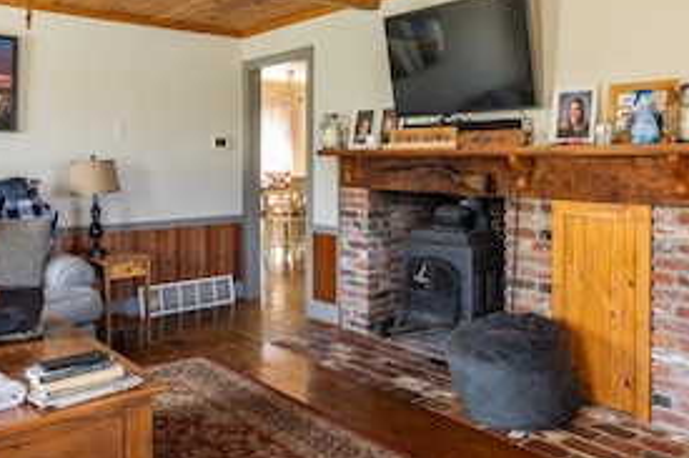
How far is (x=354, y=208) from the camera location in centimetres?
469

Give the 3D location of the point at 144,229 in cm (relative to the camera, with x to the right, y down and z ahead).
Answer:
(-150, -4, 575)

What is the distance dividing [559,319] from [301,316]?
2.50m

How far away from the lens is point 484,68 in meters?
3.51

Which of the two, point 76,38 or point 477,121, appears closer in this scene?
point 477,121

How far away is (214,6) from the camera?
498 centimetres

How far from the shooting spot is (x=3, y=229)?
449 cm

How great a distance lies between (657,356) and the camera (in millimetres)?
2841

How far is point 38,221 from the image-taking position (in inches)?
180

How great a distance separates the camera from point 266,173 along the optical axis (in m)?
9.46

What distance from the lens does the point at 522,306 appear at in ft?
11.5

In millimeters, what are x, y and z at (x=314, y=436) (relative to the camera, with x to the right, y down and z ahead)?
(-87, 896, 3096)

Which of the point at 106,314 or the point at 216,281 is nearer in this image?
the point at 106,314

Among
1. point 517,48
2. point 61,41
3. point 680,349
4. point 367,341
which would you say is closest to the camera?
point 680,349

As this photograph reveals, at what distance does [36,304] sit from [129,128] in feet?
9.27

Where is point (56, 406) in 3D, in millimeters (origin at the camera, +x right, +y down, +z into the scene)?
(-821, 518, 2301)

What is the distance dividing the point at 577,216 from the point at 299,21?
9.89 feet

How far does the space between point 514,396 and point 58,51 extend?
13.9 ft

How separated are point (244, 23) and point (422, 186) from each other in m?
2.43

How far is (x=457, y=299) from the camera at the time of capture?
4.14 metres

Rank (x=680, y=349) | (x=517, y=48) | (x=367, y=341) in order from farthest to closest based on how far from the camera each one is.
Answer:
(x=367, y=341)
(x=517, y=48)
(x=680, y=349)

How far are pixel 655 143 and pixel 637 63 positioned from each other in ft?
1.54

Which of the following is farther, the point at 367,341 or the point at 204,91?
the point at 204,91
